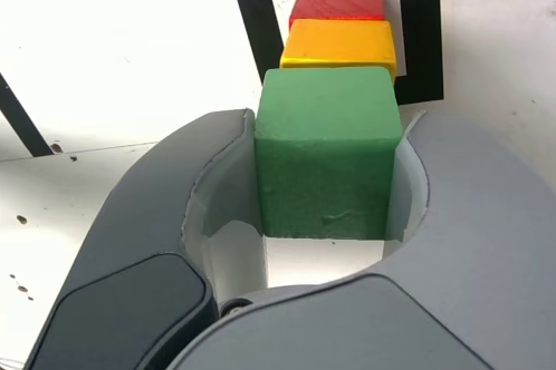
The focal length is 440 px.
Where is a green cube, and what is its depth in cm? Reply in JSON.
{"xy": [327, 128], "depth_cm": 11.2}
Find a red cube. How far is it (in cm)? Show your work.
Pixel: (350, 3)
Edges: (292, 9), (384, 2)
Size in the image = √((384 − 292)² + (9 − 2)²) = 92 px
Actual size ≈ 4.0 cm
Distance from the camera = focal length × actual size ÷ size in the image = 440 × 4.0 ÷ 92 = 19.1 cm
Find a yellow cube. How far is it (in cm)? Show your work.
Pixel: (319, 42)
Edges: (288, 39), (394, 51)
Size in the image = √((394 − 288)² + (51 − 39)²) = 107 px
Actual size ≈ 4.0 cm
Distance from the camera = focal length × actual size ÷ size in the image = 440 × 4.0 ÷ 107 = 16.4 cm
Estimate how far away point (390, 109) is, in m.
0.117
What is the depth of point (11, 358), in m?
0.571
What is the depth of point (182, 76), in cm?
25.9
